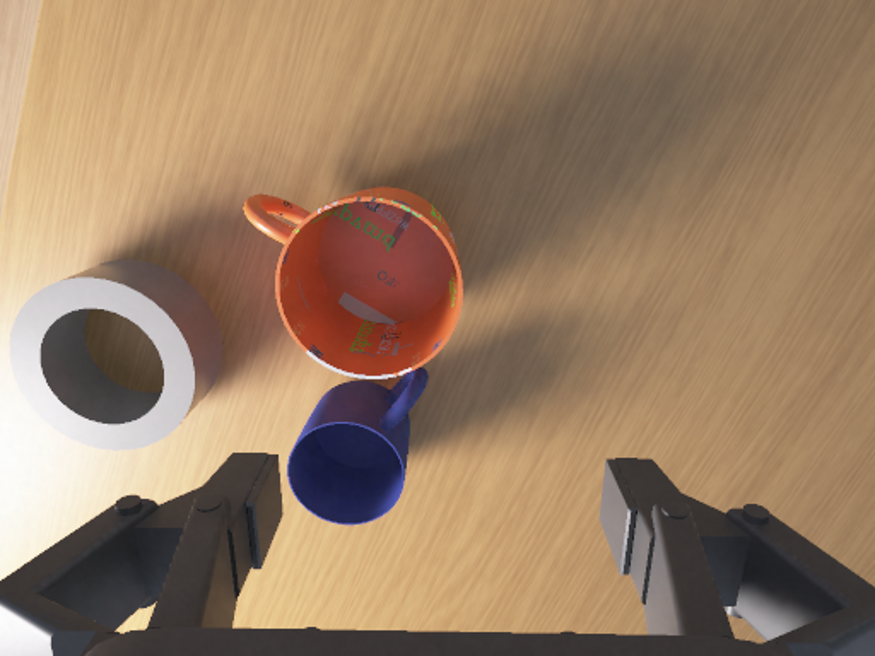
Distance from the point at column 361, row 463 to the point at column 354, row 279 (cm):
14
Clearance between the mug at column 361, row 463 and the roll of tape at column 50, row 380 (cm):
7
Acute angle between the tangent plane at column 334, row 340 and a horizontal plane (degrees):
88
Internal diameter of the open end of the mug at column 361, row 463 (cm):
7
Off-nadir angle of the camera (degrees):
19
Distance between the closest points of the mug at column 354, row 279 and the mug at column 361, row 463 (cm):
2
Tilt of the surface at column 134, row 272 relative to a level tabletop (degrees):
90
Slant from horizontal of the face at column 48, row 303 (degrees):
0
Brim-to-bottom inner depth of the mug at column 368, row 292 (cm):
8
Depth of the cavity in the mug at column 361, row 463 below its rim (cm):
6
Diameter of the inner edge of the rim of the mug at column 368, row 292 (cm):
9
